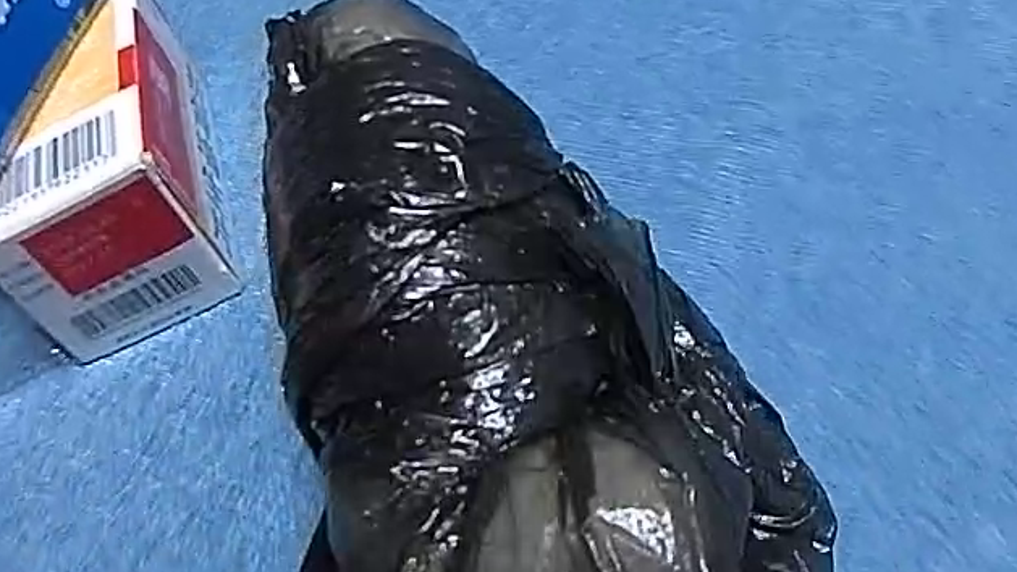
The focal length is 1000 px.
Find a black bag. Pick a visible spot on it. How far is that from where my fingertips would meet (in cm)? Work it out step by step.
Where the fingertips would meet: pixel (528, 517), depth: about 12.9 cm
Black bag: pixel (555, 464), depth: about 9.3 cm
Forward = object depth - fingertip depth = 9.3 - 12.9 = -3.6 cm
Right of the fingertips: about 0.2 cm
Down from the fingertips: about -1.5 cm
Distance = sqrt(forward^2 + right^2 + down^2) = sqrt((-3.6)^2 + 0.2^2 + (-1.5)^2) = 3.9 cm
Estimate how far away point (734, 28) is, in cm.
22.5
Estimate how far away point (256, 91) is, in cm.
25.6
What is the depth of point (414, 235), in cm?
11.2
